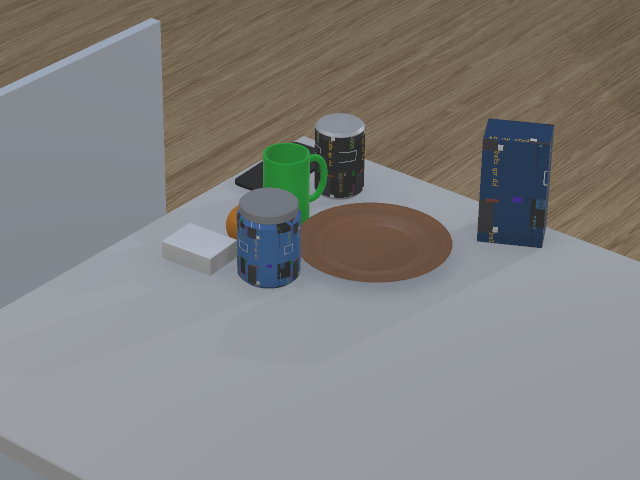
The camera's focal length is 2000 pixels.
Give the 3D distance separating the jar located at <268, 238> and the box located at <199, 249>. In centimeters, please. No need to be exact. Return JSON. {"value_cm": 13}
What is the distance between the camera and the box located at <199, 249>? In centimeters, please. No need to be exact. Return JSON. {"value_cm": 278}
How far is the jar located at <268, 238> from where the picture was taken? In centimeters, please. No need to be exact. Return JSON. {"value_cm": 270}
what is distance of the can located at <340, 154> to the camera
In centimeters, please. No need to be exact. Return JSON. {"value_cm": 292}
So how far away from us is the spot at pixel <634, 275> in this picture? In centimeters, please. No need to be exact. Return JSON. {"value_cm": 279}
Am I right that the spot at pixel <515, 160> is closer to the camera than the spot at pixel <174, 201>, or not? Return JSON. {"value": true}
